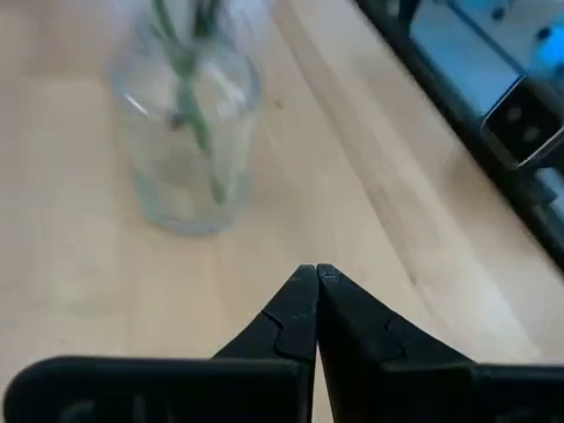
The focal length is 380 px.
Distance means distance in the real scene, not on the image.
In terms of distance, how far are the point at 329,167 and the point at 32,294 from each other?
6.77 inches

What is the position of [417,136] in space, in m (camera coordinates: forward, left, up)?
(0.271, -0.095, 0.053)

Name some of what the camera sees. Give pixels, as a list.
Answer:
- vase (187,118)

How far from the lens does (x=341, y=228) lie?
21.2 centimetres

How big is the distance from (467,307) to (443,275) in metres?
0.019

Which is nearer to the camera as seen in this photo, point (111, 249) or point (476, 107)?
point (111, 249)

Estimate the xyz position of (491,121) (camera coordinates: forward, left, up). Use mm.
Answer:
(257, -139, 60)

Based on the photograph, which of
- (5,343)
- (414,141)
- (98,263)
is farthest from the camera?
(414,141)

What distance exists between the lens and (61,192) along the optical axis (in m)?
0.196

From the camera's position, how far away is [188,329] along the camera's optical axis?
0.166 metres

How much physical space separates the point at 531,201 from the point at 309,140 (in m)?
0.143

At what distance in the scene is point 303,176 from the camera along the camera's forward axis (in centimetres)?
23.1

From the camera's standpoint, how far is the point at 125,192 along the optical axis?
20.3cm

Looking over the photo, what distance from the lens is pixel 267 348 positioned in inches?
2.39

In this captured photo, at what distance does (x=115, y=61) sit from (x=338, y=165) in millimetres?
175

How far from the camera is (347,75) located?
0.302 m

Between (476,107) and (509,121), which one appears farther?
(476,107)

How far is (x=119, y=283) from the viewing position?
172mm
